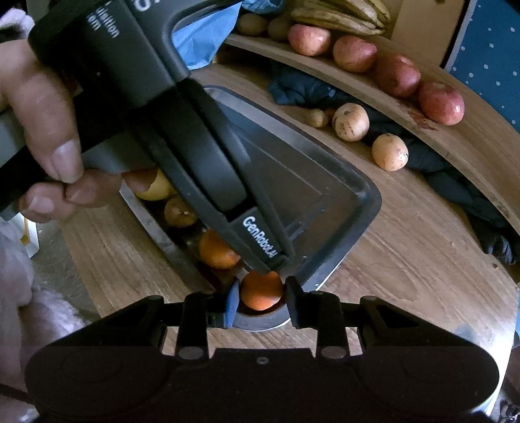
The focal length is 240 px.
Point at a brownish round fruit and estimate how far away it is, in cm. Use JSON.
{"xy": [179, 215], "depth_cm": 18.3}
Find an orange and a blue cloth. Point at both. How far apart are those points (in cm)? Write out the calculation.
Orange: at (217, 254), depth ≈ 16.9 cm
Blue cloth: at (197, 41), depth ≈ 33.7 cm
Offset in the image plane ≈ 36.4 cm
Depth offset = 33.7 − 16.9 = 16.8 cm
Total distance = √(offset in the image plane² + depth offset²) = √(36.4² + 16.8²) = 40.1 cm
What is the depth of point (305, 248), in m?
0.20
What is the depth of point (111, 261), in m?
0.18
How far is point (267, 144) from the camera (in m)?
0.27
